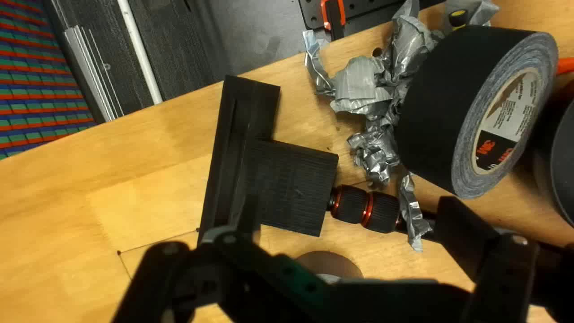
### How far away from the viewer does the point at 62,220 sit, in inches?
Depth: 15.5 in.

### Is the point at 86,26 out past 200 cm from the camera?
No.

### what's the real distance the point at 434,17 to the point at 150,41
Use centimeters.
My estimate is 114.0 cm.

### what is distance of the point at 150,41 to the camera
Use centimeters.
Around 119.7 cm.

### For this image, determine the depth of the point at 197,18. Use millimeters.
I'd say 1162 mm.

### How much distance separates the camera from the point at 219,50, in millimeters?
About 1176 mm from the camera.

